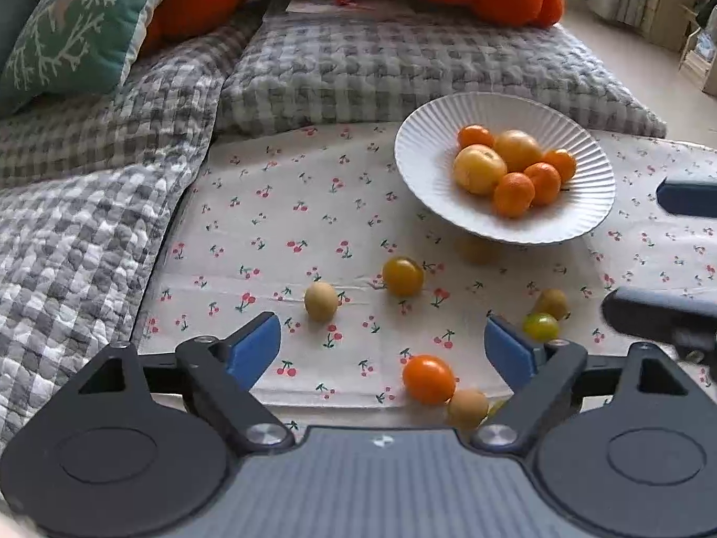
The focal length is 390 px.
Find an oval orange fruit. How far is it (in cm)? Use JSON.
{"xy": [515, 190], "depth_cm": 30.4}
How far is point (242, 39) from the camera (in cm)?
53.8
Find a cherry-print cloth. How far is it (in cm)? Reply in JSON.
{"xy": [282, 213], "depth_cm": 35.2}
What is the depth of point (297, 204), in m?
0.359
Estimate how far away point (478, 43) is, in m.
0.448
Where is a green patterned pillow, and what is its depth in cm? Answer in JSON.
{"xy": [80, 40], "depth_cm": 32.6}
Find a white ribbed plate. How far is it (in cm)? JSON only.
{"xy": [424, 145], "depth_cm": 36.7}
